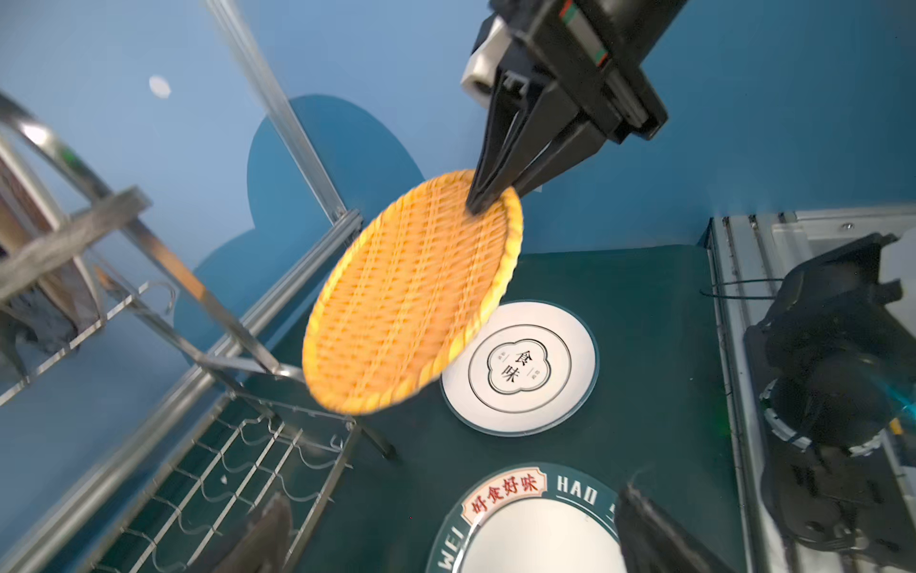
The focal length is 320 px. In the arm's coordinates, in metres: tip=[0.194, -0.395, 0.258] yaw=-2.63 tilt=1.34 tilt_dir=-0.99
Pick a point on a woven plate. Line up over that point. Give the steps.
Woven plate: pixel (411, 293)
Where the gripper would land: below the picture
Offset right in the picture ≈ -0.032 m
Offset up in the picture ≈ 0.136 m
Picture right, in the arm's axes = (cos(yaw), sin(yaw)) = (cos(-2.63), sin(-2.63)) = (-0.872, -0.490)
Picture up, in the arm's axes = (-sin(yaw), cos(yaw)) = (0.490, -0.872)
Move = offset right · picture right + offset up · picture up = -0.032 · (-0.872, -0.490) + 0.136 · (0.490, -0.872) = (0.095, -0.103) m
Target = tip + move = (0.194, -0.395) + (0.095, -0.103) = (0.289, -0.498) m
Distance to move = √(0.095² + (-0.103)²) = 0.140 m
Lined up before moving (within 0.02 m)? 0.140 ≥ 0.02, so no
